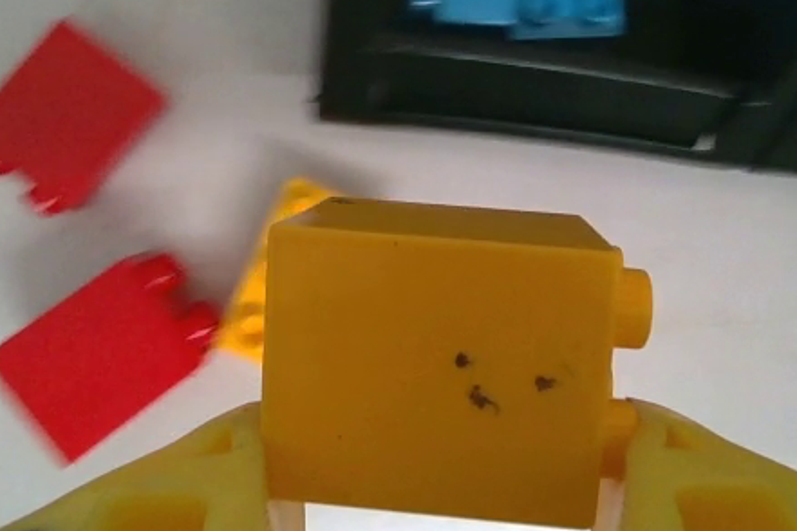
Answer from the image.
**Rotate this picture by 180°. Which side is the red lego at (64, 118) on relative to the yellow lego at (441, 338), right or left?**
Right

**When shrinking the frame from the right edge only, which survives the crop longest, the red lego at (64, 118) or the yellow lego at (441, 338)?**
The red lego

**In a depth visualization where nearer surfaces are drawn brighter, which would appear darker, the red lego at (64, 118) or the yellow lego at (441, 338)?**
The red lego

